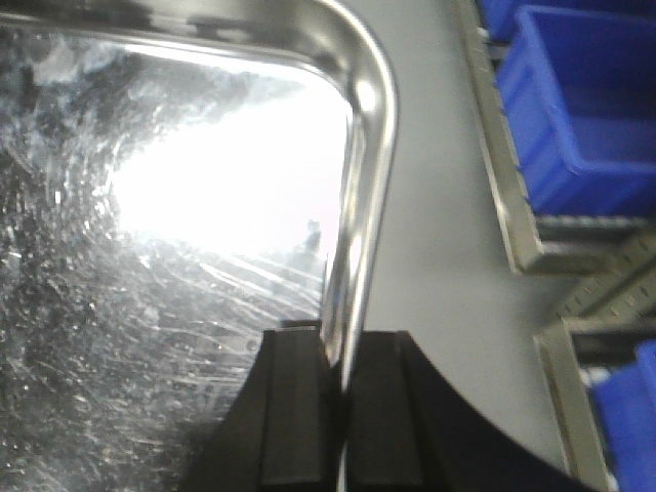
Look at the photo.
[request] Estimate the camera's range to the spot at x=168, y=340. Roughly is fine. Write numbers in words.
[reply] sixteen centimetres
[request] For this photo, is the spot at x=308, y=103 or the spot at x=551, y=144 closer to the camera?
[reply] the spot at x=308, y=103
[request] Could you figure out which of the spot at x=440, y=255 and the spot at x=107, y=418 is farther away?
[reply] the spot at x=440, y=255
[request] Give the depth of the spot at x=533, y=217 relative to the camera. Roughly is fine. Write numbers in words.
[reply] ninety-four centimetres
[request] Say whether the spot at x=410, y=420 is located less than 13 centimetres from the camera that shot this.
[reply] yes
